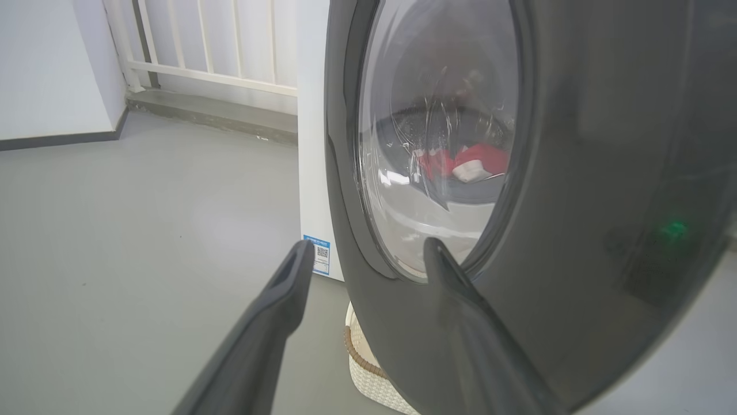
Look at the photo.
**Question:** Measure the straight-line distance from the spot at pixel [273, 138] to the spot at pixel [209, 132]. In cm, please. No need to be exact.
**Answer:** 39 cm.

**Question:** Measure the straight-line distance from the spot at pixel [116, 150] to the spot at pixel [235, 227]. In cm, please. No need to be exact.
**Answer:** 88 cm.

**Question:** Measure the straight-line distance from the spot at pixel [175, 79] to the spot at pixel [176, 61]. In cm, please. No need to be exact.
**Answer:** 13 cm.

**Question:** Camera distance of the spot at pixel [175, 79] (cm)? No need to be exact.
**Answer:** 152 cm.

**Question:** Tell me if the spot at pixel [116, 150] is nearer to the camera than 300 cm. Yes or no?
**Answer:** Yes.

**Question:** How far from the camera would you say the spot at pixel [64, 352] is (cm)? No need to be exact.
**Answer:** 52 cm.

